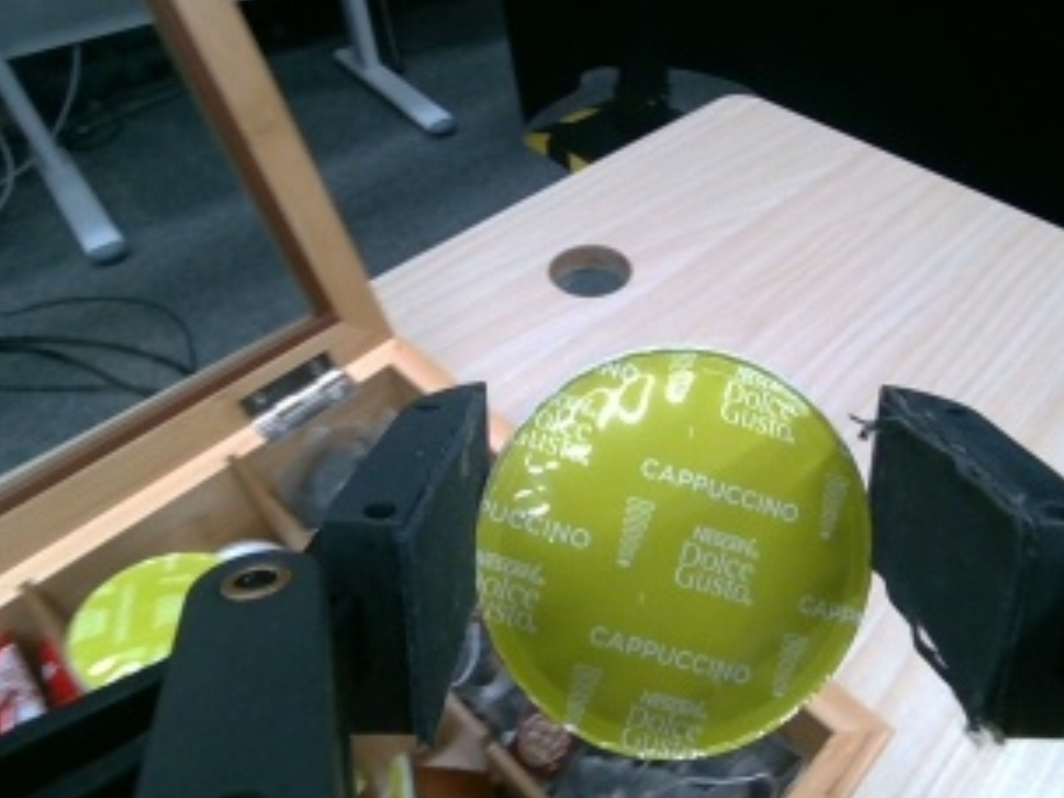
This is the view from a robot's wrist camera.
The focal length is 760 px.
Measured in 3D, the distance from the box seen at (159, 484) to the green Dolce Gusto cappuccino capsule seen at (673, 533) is 24.5 centimetres.
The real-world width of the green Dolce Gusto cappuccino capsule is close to 4.6 centimetres.
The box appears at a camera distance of 26.4 centimetres.
